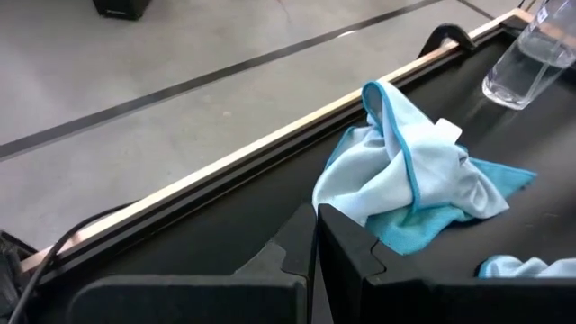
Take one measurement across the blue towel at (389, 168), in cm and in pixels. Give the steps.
Physical size: about 17.8 cm
Opposite edges: (341, 138), (471, 219)
Size in the image = sqrt((471 - 341)^2 + (219 - 138)^2) = 153 px
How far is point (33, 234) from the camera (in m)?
1.084
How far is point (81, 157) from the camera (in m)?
1.294
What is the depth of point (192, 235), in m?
0.305
